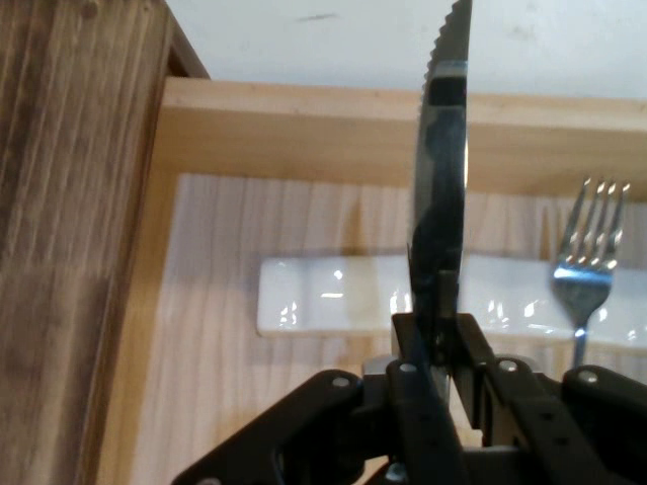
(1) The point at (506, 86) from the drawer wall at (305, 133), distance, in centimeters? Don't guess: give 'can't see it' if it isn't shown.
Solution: 15.0
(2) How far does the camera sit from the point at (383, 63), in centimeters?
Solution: 40.5
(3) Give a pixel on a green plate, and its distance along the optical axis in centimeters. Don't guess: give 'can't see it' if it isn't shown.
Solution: can't see it
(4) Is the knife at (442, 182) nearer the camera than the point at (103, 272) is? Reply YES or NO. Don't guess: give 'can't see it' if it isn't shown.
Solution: YES.
